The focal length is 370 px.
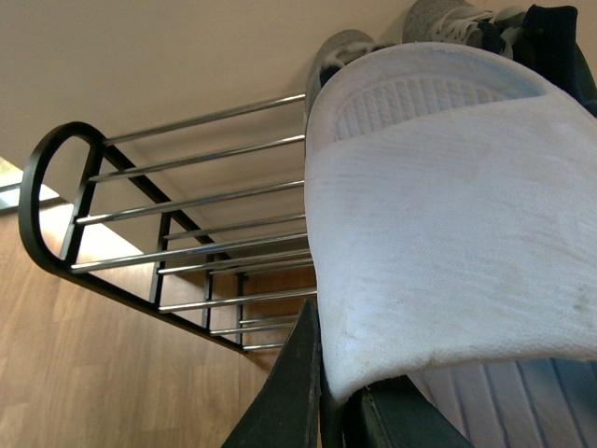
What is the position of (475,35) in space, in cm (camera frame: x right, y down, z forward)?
(12.1, -13.2, 25.1)

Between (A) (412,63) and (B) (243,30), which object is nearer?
(A) (412,63)

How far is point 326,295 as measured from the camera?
7.6cm

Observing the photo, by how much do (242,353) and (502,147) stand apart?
799mm

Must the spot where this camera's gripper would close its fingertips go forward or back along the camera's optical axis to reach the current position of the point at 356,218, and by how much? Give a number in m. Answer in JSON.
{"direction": "back", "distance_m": 0.023}

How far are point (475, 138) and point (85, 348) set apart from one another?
1.066 meters

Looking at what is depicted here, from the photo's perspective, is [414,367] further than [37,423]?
No

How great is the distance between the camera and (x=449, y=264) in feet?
0.218

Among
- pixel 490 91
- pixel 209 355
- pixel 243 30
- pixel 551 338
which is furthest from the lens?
pixel 209 355

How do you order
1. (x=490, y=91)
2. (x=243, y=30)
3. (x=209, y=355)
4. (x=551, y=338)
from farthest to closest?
(x=209, y=355), (x=243, y=30), (x=490, y=91), (x=551, y=338)

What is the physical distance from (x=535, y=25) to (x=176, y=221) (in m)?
0.510

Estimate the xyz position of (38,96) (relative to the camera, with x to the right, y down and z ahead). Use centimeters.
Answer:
(-30.5, -15.5, 43.1)

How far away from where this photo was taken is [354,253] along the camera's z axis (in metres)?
0.074

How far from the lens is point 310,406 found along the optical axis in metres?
0.061

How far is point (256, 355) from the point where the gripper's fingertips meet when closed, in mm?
752

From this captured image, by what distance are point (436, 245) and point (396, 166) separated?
0.073 feet

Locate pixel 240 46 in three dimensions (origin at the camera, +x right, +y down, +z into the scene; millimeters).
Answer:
(-61, -191, 387)

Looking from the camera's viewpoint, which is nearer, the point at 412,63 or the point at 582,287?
the point at 582,287

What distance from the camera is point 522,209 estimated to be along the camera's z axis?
69 millimetres

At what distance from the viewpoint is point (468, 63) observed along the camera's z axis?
12.0 centimetres

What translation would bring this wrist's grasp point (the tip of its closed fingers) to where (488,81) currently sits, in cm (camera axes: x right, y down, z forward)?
(5.3, -7.0, 1.8)

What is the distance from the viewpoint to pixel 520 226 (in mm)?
67

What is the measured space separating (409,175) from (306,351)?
42 mm

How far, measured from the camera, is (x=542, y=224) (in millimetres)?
66

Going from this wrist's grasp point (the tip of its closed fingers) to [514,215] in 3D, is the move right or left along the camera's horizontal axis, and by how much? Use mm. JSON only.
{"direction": "right", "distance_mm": 32}

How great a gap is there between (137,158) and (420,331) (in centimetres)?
52.6

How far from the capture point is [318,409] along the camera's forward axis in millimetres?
62
